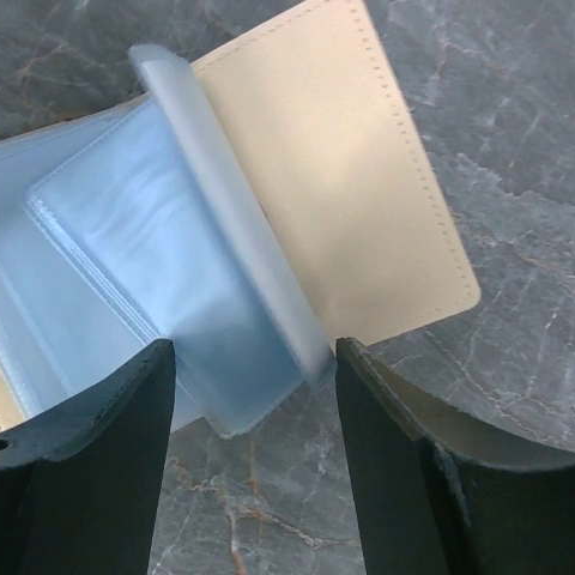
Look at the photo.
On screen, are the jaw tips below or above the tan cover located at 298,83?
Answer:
The jaw tips appear below the tan cover located at 298,83 in the photo.
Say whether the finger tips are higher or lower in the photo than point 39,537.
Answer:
The finger tips are higher in the photo.
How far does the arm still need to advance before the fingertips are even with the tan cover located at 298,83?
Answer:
0.065 m along the approach axis.
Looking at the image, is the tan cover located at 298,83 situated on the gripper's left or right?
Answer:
Right.
